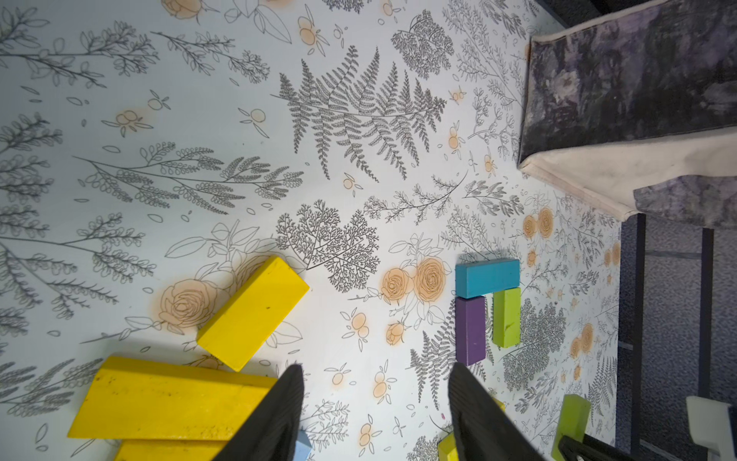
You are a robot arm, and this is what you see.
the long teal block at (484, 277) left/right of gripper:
right
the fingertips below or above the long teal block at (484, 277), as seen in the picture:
below
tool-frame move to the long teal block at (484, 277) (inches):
4.6 to the right / 2.9 down / 6.0 forward
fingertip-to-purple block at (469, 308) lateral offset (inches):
3.8 to the right
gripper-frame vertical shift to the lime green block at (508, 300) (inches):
4.2 down
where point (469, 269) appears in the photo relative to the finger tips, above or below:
above
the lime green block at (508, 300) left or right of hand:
right
